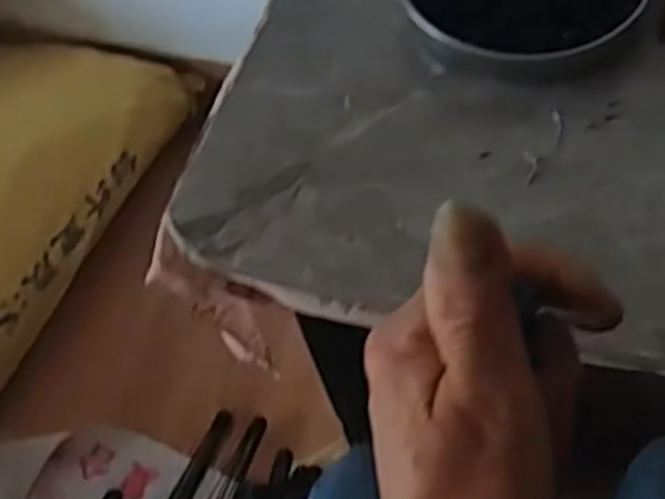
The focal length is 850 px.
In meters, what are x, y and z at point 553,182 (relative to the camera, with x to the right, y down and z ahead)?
(0.111, -0.033, 0.411)

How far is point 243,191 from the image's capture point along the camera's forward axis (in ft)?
1.427

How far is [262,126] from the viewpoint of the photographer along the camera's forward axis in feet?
1.492

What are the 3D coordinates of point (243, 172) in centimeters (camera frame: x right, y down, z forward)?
(-4.2, -3.8, 44.0)

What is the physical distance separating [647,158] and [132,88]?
120.9cm

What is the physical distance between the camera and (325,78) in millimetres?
473

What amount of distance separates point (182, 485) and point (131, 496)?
0.070m

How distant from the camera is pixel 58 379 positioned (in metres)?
1.248

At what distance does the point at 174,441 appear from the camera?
1.244m

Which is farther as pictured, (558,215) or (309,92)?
(309,92)

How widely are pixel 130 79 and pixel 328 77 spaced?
1109mm

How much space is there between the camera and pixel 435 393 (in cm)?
22.9

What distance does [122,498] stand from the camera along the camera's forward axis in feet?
3.861

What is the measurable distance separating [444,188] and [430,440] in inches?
8.38

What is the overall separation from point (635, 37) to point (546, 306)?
0.885 ft

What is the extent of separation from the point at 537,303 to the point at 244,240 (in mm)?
207

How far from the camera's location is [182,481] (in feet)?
3.833

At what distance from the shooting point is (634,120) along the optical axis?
1.389 feet

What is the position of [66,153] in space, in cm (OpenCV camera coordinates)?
(-38.6, -14.2, 135.0)
